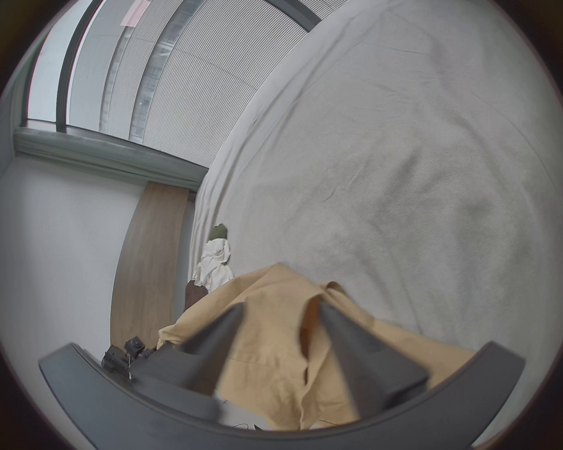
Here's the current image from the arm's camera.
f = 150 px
### Which lies at the greater depth: the surface at (x=213, y=125) or the surface at (x=224, y=276)?
The more distant is the surface at (x=213, y=125).

### Tell me the distance between the camera and the surface at (x=304, y=233). A rough figure will do.
It's about 24 centimetres away.

### Depth to the surface at (x=262, y=180), please. A rough figure will do.
About 37 centimetres from the camera.

### What's the range from the camera to the surface at (x=378, y=237)? A rough figure will do.
I'd estimate 15 centimetres.

### Checking: how far is the surface at (x=262, y=180) from the surface at (x=191, y=112)? A rough figure will do.
They're about 102 centimetres apart.

### The surface at (x=286, y=171) is how far from the camera? A rough figure will do.
About 30 centimetres.

### Estimate how far from the lens the surface at (x=191, y=112) is. A rough figure will do.
83 centimetres, roughly.

